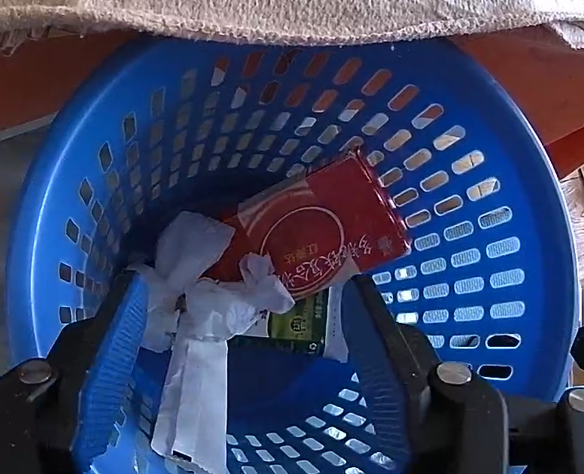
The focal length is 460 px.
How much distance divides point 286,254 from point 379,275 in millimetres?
85

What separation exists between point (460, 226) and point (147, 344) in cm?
22.0

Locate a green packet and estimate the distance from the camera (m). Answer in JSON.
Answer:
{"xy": [300, 331], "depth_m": 0.374}

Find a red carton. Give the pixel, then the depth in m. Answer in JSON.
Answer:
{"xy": [323, 229], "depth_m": 0.313}

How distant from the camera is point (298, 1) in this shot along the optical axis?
0.398 feet

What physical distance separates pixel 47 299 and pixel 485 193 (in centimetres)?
22.7

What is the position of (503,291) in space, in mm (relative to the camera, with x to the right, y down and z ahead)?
(122, 35, 248)

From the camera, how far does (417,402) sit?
0.256 feet

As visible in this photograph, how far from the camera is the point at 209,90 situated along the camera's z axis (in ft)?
0.741

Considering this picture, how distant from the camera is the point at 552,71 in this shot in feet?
0.833

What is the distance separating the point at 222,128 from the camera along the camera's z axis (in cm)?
28.1

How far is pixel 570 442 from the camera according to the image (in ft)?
0.209

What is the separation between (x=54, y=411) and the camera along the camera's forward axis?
0.224ft

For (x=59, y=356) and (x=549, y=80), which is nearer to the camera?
(x=59, y=356)

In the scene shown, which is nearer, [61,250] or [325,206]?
[61,250]

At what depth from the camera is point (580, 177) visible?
24.43 inches

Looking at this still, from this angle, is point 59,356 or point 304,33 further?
point 304,33

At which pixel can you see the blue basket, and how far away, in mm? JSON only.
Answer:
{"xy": [526, 143], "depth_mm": 215}

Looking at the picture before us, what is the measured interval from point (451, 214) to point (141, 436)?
8.57 inches

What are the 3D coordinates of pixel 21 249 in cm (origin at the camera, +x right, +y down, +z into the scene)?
(-8.6, 0.7, 13.2)
